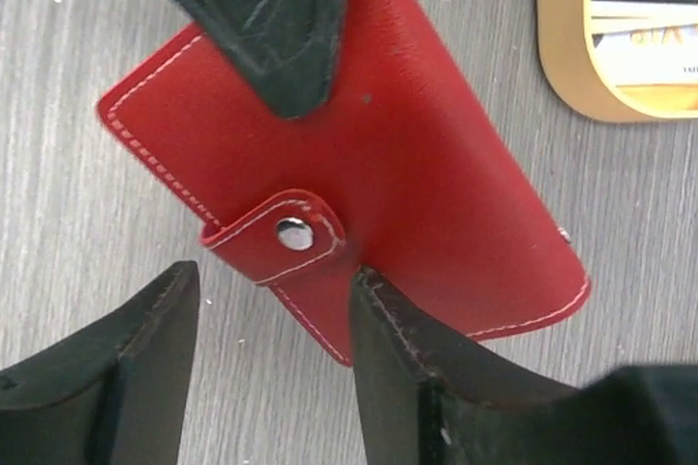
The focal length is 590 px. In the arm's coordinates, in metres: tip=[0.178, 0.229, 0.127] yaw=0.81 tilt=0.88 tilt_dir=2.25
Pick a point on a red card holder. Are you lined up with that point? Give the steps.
Red card holder: at (379, 183)
Where the gripper would land, going straight down: (269, 277)
Offset right in the picture ≈ 0.022 m
Offset up in the picture ≈ 0.023 m
Picture right, in the arm's axes = (cos(yaw), sin(yaw)) = (cos(0.81), sin(0.81)) = (0.689, 0.724)
Picture up, in the arm's axes = (-sin(yaw), cos(yaw)) = (-0.724, 0.689)
Move = offset right * picture right + offset up * picture up = 0.022 * (0.689, 0.724) + 0.023 * (-0.724, 0.689) = (-0.001, 0.032) m
Target = tip + move = (0.178, 0.229) + (-0.001, 0.032) = (0.177, 0.261) m
Length of the move = sqrt((-0.001)^2 + 0.032^2) = 0.032 m
Lined up (within 0.02 m)? 0.032 >= 0.02, so no
